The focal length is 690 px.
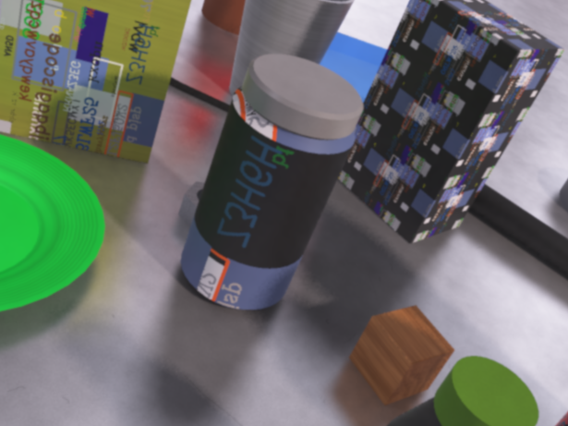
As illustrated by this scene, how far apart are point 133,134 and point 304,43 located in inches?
6.68

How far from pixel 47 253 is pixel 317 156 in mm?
154

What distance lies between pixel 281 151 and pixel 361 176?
21.5cm

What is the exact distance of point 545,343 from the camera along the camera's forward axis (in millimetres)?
473

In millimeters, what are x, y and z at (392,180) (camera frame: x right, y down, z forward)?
(82, -24, 516)

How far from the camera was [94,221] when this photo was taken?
1.308 feet

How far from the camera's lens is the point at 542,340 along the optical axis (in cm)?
47.5

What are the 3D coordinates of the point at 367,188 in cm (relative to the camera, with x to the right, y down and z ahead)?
(6.5, -1.9, 53.6)

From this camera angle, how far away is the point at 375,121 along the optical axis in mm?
519

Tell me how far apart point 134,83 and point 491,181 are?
36.1 centimetres

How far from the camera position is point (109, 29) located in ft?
1.392

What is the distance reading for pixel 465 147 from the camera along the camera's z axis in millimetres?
469

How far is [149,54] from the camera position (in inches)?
17.19

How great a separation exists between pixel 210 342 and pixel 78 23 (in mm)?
206

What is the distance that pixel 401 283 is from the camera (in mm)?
473

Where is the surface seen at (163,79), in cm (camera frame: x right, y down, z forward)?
(-7.7, -8.5, 44.8)

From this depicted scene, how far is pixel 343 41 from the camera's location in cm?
77.0
